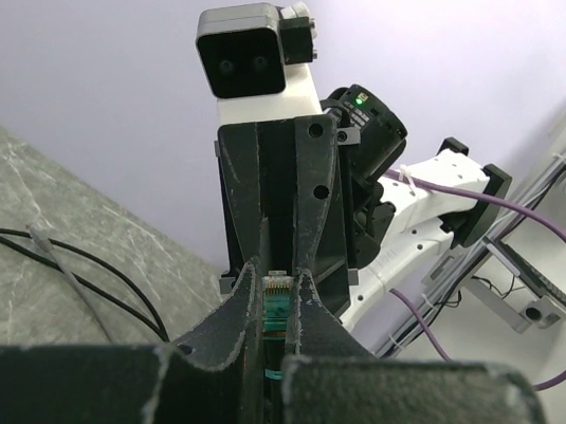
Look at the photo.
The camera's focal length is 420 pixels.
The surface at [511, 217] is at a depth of 73.1 centimeters.
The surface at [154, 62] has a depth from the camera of 72.4 centimeters.
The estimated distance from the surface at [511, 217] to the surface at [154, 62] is 68.7 centimeters.
